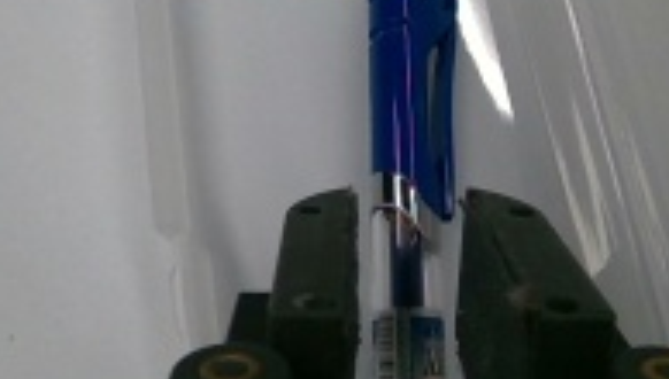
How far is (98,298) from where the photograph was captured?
0.427 ft

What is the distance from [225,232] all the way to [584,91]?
0.072m

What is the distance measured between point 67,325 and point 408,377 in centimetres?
6.4

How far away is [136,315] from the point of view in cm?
12.9

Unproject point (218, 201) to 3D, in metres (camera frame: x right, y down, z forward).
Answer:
(-0.021, 0.002, 0.135)

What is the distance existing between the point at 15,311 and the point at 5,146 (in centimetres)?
3.1

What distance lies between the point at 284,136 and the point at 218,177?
0.047 ft

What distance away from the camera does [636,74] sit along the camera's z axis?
0.143m

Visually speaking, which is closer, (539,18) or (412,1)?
(412,1)

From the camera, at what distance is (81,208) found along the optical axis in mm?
135

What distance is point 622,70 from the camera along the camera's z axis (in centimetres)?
14.3

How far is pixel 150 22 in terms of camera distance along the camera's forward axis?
0.477 ft

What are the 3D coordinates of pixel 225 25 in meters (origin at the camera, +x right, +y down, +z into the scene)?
(-0.021, -0.032, 0.145)

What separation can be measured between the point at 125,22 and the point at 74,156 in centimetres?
2.9

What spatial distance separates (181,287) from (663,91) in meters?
0.097

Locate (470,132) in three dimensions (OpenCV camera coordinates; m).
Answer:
(0.025, -0.011, 0.139)

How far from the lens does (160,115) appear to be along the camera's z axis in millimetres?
140

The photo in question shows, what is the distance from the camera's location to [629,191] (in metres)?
0.136

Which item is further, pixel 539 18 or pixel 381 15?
pixel 539 18

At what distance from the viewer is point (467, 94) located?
0.464ft
